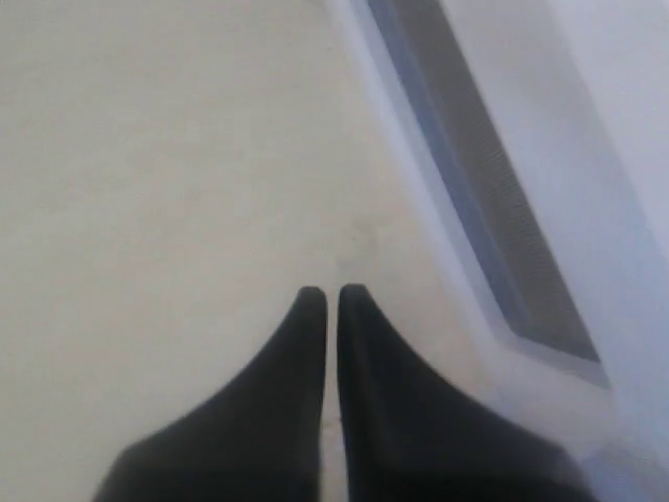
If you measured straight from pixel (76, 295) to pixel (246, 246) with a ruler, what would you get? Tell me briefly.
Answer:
roughly 125 mm
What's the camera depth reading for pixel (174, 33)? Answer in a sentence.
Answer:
I'd estimate 404 mm.
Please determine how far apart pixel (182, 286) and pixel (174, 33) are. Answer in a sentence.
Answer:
The distance is about 196 mm.
